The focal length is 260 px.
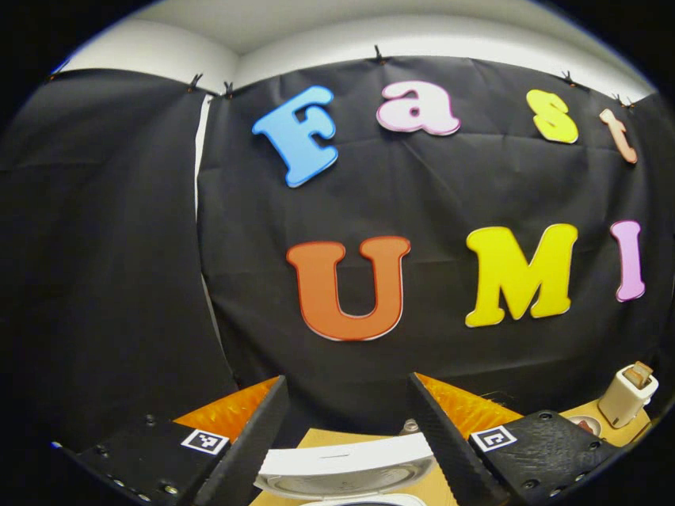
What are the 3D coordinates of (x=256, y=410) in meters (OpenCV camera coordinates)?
(-0.040, 0.083, 0.093)

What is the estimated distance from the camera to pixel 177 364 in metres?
0.534

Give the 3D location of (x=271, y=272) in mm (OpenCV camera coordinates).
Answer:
(-193, 64, 717)

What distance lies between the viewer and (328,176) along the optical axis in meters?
0.692

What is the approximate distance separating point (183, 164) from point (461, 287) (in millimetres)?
924

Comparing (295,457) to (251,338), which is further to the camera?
(251,338)

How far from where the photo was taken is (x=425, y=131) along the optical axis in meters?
0.612

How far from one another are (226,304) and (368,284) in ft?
1.450

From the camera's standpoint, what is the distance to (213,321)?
70.7 cm

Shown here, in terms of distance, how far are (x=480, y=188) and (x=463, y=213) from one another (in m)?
0.096

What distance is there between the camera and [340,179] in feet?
2.244

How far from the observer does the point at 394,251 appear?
644mm

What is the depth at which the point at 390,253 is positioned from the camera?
2.120 ft

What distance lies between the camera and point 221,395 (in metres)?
0.617

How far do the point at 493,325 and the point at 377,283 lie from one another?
1.165ft

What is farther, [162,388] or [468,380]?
[468,380]

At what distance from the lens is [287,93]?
70.9 centimetres

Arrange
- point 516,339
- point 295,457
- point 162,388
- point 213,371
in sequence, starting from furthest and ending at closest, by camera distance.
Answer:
point 213,371, point 516,339, point 162,388, point 295,457

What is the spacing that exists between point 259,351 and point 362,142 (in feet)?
2.555

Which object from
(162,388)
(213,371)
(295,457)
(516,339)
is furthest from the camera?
(213,371)

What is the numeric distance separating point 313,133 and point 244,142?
237 mm

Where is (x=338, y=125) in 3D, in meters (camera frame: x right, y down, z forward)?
(-0.003, -0.443, 0.683)

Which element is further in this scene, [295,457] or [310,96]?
[310,96]
